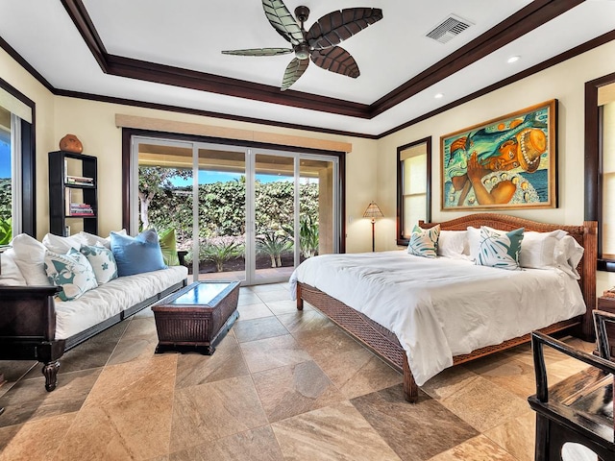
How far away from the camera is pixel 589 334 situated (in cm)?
251

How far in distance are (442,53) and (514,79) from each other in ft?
2.98

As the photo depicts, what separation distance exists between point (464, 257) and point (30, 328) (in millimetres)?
3848

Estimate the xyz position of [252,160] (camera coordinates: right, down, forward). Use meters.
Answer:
(-0.90, -1.13, 4.64)

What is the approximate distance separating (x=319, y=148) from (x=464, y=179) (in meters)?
2.32

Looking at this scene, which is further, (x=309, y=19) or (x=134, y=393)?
(x=309, y=19)

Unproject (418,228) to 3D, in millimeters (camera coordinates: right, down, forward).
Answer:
(1516, -33, 3893)

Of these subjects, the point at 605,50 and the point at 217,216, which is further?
the point at 217,216

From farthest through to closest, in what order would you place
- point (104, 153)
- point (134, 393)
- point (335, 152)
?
1. point (335, 152)
2. point (104, 153)
3. point (134, 393)

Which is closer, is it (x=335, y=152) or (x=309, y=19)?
(x=309, y=19)

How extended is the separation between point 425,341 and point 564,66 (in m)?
3.07

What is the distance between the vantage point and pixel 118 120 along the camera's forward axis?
3756 millimetres

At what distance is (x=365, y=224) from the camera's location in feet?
17.9

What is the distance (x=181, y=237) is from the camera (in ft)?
14.0

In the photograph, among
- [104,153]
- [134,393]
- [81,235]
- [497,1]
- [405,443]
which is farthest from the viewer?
[104,153]

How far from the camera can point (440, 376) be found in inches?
77.7

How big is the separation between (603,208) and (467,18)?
2072mm

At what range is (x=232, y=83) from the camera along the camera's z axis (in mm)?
3598

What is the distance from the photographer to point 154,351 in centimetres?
235

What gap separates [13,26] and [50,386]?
112 inches

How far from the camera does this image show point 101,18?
96.9 inches

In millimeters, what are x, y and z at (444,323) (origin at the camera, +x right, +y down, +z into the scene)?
(859, 582, 1788)

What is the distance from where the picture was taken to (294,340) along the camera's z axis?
256cm
